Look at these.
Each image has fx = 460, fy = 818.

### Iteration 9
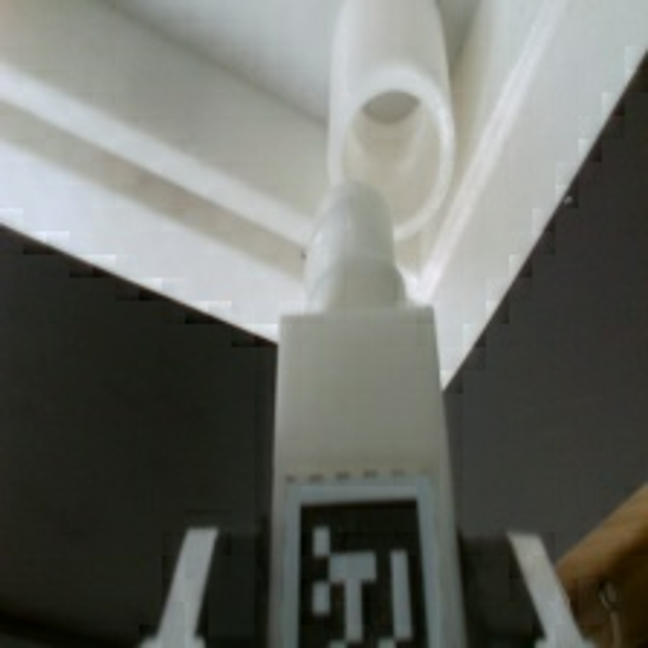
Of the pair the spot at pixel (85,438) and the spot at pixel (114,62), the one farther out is the spot at pixel (85,438).
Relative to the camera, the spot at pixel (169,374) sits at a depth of 20 cm.
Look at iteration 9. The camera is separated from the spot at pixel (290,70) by 14 cm.
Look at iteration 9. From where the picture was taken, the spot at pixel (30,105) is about 11 cm away.

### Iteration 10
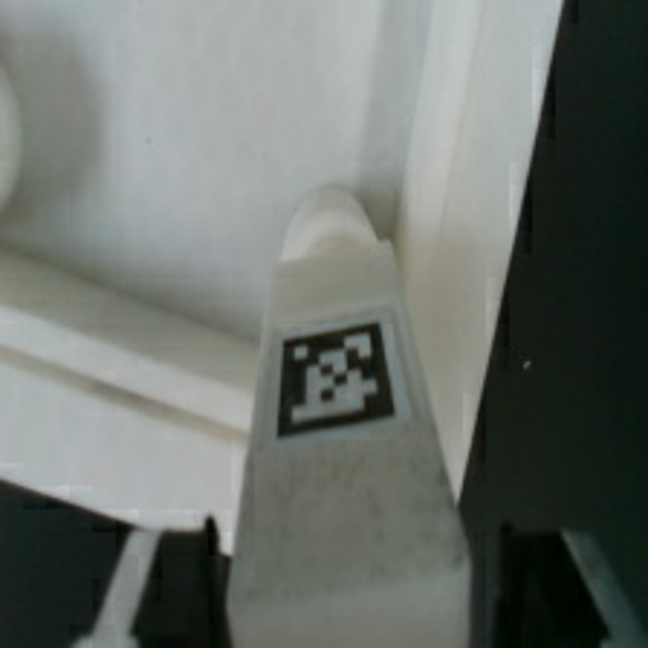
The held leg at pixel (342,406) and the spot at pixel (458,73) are 7 cm apart.
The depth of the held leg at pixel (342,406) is 8 cm.
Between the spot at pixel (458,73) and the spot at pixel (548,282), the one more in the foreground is the spot at pixel (458,73).
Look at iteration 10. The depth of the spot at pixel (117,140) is 14 cm.
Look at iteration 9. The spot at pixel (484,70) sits 12 cm from the camera.
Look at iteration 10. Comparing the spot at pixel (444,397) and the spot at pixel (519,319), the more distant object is the spot at pixel (519,319).
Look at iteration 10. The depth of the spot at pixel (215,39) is 14 cm.
